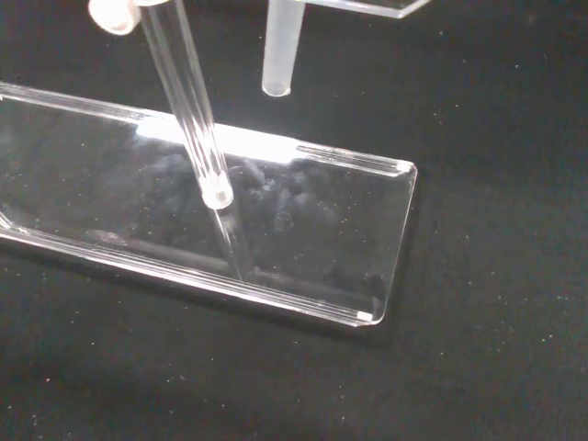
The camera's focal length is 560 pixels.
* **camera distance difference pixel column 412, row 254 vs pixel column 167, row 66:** 75 mm
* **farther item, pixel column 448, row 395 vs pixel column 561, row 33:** pixel column 561, row 33
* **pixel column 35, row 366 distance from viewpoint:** 263 mm
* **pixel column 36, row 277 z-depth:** 287 mm
